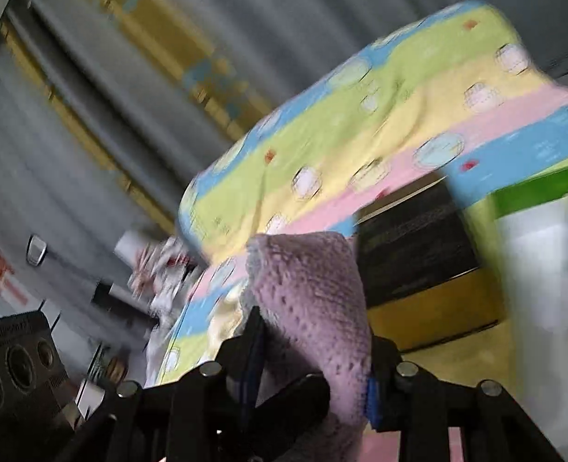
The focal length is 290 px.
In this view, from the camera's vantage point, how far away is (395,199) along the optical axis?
28.0cm

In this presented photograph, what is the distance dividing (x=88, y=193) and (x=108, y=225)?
21.7 cm

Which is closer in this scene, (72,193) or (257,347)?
(257,347)

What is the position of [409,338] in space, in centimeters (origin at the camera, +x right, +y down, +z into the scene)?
(11.3, 9.7, 22.7)

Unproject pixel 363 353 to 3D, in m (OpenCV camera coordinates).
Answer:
(0.026, 0.041, 0.087)

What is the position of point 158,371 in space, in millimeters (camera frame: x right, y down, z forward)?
(-385, 409, 720)

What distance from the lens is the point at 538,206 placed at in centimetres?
19.1

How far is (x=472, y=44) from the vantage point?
0.391 m

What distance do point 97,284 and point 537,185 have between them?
1.654 meters

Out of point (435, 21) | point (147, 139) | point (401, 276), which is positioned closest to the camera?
point (401, 276)

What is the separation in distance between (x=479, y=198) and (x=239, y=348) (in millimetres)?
346

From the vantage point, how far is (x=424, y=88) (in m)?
0.469

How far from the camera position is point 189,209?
792 mm

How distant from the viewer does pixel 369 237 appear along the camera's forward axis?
0.877ft

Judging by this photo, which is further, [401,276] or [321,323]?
[401,276]

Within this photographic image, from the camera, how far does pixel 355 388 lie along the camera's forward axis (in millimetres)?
81

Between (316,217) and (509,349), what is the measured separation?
444mm

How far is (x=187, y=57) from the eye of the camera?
0.900 metres

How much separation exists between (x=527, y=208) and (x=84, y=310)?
8.276 ft

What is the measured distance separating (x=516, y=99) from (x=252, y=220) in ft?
2.207

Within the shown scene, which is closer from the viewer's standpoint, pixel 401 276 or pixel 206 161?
pixel 401 276

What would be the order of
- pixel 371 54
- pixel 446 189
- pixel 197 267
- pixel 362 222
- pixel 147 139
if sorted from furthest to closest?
pixel 147 139, pixel 197 267, pixel 371 54, pixel 362 222, pixel 446 189

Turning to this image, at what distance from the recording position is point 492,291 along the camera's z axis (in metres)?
0.169
